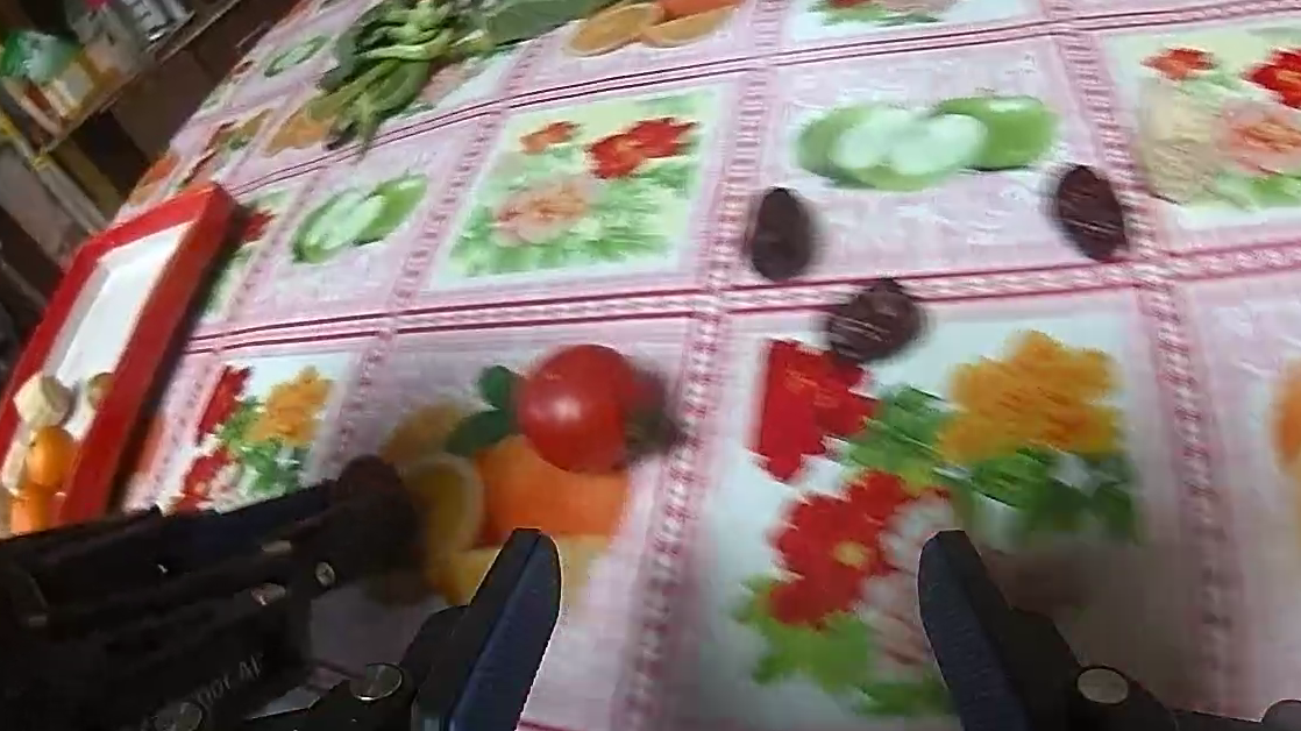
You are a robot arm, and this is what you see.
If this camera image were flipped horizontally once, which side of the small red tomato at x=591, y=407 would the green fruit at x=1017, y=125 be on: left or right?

left

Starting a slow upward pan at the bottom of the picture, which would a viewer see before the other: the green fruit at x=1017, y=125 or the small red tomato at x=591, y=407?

the small red tomato

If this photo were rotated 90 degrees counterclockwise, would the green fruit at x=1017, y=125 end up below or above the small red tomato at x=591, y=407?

above

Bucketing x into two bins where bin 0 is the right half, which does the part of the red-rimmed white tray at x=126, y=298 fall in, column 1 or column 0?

column 1

